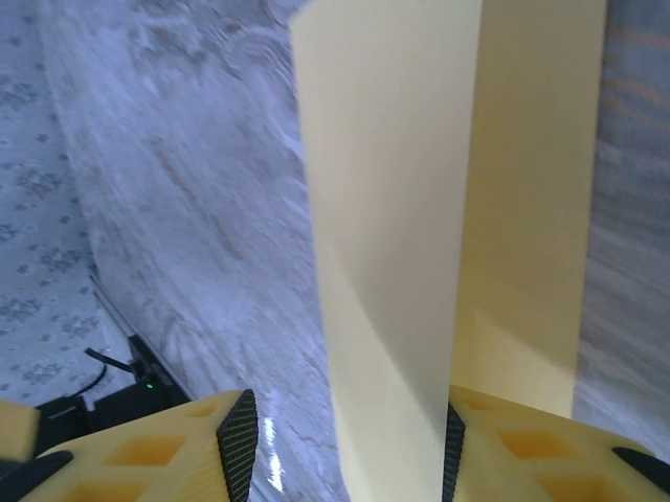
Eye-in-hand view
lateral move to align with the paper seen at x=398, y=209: Right by 2 cm
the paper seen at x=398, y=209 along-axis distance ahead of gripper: 5 cm
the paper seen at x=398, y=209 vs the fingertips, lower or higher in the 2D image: Higher
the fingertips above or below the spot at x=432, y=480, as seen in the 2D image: Above
